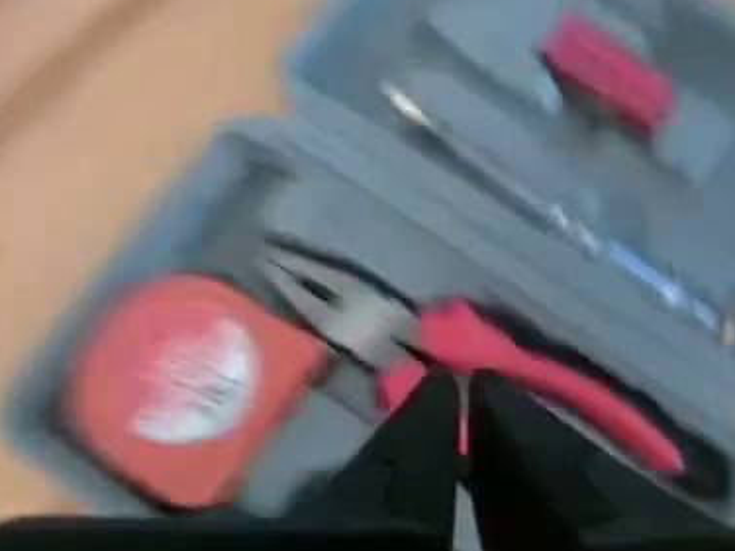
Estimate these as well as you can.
As far as I can tell, the round red tape measure @ (171, 389) is 18 cm from the camera.
As far as I can tell, pixel (36, 75) is 23 cm from the camera.
As far as I can tell, pixel (114, 463) is 18 cm from the camera.
As far as I can tell, pixel (465, 95) is 23 cm from the camera.
As far as I can tell, pixel (220, 44) is 24 cm from the camera.
As far as I can tell, pixel (238, 161) is 21 cm from the camera.
